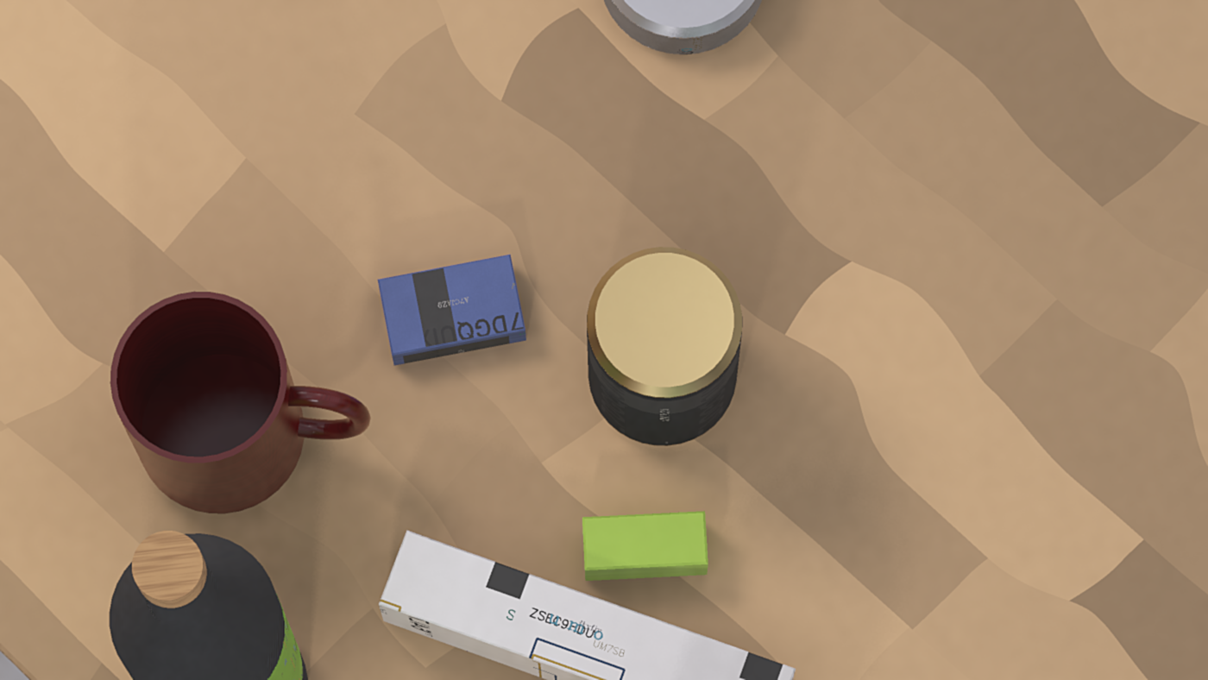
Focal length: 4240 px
Q: What depth would a depth sensor at the camera report for the block at (644, 545)?
A: 2.07 m
Q: What's the z-distance of the mug at (216, 401) from the camera?
A: 2.11 m
Q: What distance separates the bottle at (200, 613) from the camera?
A: 1.83 m
Q: Could you estimate how far pixel (670, 412) is from the camera?
A: 2.04 m
